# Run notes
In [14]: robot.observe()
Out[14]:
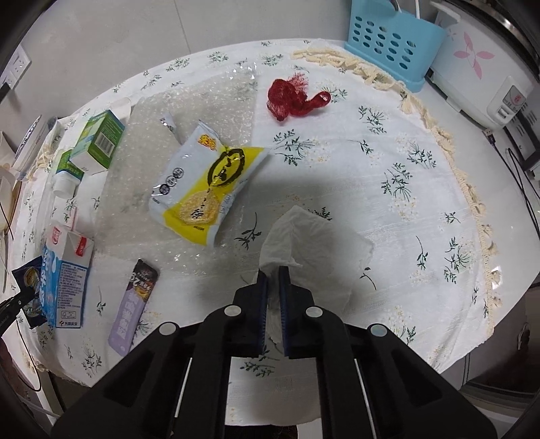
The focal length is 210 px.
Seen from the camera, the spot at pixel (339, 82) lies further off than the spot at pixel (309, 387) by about 111 mm.
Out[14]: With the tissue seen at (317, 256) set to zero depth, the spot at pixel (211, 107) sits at 73 mm.
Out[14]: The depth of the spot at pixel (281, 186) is 179 mm.
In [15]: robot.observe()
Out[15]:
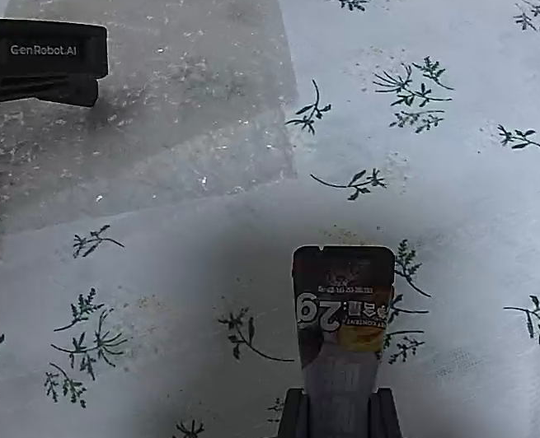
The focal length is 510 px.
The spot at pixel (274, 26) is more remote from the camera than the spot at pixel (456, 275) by 75 mm.
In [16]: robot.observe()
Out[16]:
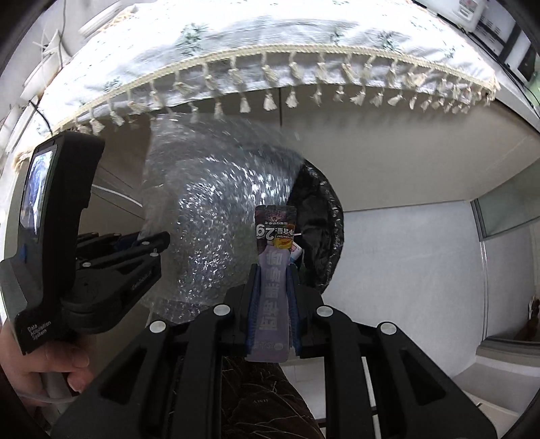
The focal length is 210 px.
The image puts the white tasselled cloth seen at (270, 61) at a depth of 168 mm.
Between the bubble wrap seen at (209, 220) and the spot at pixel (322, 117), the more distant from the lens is the spot at pixel (322, 117).
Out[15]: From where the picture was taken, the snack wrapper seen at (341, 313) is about 140 mm away.
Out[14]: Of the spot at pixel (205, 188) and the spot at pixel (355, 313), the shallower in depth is the spot at pixel (355, 313).
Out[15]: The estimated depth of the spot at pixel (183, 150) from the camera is 225 mm.
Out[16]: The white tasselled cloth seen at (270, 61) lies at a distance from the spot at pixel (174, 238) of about 193 mm.
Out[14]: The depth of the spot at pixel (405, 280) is 147 mm.
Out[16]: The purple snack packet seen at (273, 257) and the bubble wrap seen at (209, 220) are 56 mm apart.
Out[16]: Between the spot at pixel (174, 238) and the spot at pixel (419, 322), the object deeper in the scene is the spot at pixel (419, 322).
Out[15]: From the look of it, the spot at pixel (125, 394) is 179 mm from the camera.
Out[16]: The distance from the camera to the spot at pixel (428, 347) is 718 mm.
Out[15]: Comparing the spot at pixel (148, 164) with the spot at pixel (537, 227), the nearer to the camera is the spot at pixel (537, 227).
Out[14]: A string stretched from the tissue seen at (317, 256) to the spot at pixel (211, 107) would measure 209 mm.
